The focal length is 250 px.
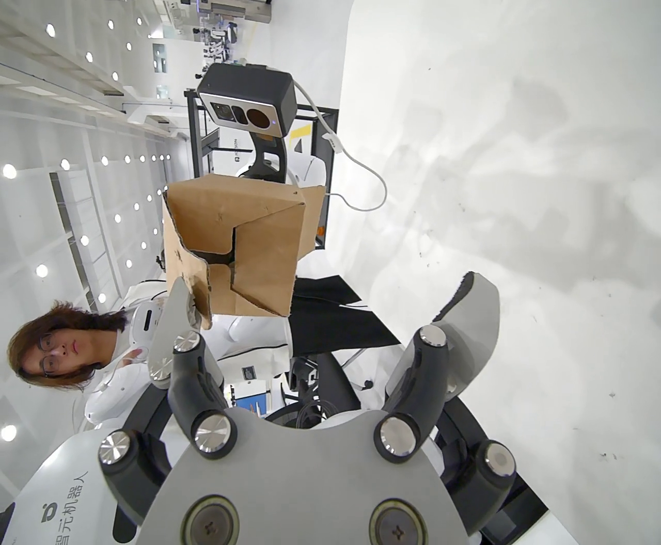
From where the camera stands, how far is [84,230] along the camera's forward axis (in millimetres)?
3774

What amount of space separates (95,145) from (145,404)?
5.671 meters

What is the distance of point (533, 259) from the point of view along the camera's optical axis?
226 millimetres

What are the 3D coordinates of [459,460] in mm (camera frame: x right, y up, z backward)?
(43, -57, -68)

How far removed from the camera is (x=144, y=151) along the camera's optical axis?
5.206 metres

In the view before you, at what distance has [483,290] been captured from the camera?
89 mm

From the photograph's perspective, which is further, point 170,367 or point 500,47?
point 500,47

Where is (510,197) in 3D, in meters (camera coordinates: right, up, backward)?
(0.204, 0.069, -0.242)

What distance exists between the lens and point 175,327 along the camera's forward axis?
0.314 ft

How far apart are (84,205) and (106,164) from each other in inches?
36.95

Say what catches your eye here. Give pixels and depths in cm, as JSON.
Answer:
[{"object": "carton", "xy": [242, 247], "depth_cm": 14.8}]

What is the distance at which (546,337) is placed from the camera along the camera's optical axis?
218 mm

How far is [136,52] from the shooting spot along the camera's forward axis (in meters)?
4.323

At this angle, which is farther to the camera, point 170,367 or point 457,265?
point 457,265

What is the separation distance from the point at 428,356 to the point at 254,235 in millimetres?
110

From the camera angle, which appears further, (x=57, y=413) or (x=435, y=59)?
(x=57, y=413)

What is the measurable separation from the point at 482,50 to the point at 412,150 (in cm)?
14.7

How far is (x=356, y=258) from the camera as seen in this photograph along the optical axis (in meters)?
0.598
